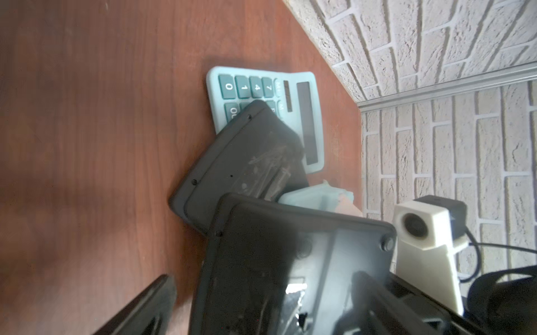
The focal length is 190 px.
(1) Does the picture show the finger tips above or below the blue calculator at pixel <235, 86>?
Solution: below
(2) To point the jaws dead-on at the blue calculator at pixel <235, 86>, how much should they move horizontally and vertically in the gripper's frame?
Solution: left 0.027 metres; up 0.076 metres
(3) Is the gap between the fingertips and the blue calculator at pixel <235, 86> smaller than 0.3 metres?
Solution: yes
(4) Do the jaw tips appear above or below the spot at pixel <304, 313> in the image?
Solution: above
